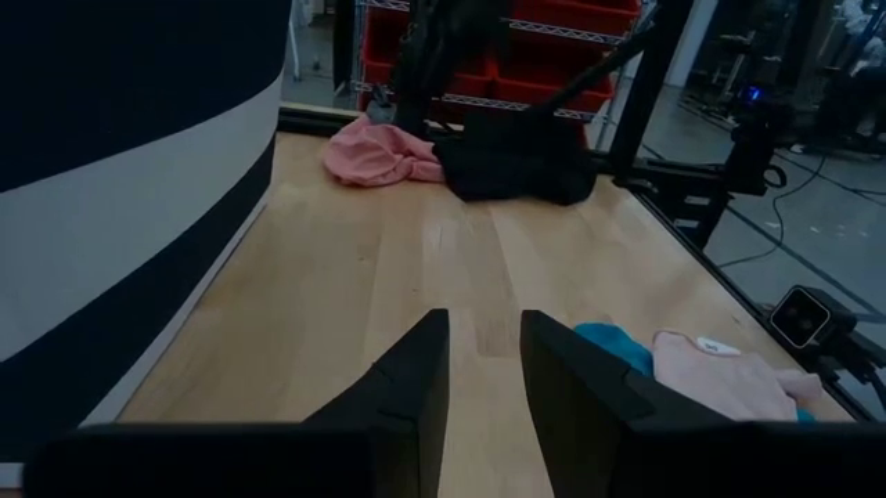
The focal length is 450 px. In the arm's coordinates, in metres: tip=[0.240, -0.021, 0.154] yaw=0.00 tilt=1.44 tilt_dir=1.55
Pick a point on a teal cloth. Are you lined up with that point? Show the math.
Teal cloth: at (604, 334)
Spot straight below the gripper: below the picture
Offset right in the picture: about 0.136 m
Offset up in the picture: about 0.194 m
Picture right, in the arm's axes = (cos(yaw), sin(yaw)) = (cos(0.00), sin(0.00)) = (1.000, 0.000)
Picture up, in the arm's axes = (-sin(yaw), cos(yaw)) = (0.000, 1.000)
Move = offset right * picture right + offset up * picture up = 0.136 * (1.000, 0.000) + 0.194 * (0.000, 1.000) = (0.136, 0.194) m
New position = tip + move = (0.240, -0.021) + (0.136, 0.194) = (0.376, 0.173) m
Distance to move = sqrt(0.136^2 + 0.194^2) = 0.237 m
Lined up (within 0.02 m)? 0.237 >= 0.02, so no
